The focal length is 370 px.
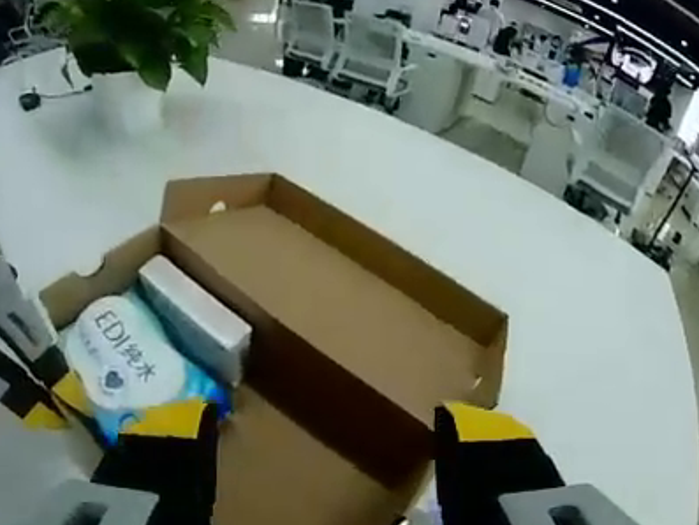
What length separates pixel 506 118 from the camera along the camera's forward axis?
390.3 cm

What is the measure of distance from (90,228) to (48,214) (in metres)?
0.085

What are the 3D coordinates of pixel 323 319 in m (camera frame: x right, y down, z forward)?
(-0.019, 0.043, 0.276)

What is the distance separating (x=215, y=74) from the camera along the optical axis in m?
0.922

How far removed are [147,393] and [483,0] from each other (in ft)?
20.012

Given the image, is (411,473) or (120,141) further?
(120,141)

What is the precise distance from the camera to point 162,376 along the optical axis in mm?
226

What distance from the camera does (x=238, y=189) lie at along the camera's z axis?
373 mm

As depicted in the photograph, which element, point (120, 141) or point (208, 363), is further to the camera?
point (120, 141)

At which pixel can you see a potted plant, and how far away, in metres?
[138,23], 0.426 metres

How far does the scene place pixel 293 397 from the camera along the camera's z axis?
28.8 cm

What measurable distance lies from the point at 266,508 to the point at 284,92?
926mm

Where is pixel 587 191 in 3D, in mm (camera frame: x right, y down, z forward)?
(1445, -401, 1885)

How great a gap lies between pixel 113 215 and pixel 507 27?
18.857 ft

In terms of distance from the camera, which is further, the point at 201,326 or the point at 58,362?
the point at 201,326

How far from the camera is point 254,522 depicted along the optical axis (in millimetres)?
218

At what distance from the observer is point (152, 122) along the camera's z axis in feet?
1.985

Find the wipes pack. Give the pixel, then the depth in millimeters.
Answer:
(132, 358), 228 millimeters

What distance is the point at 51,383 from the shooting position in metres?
0.167
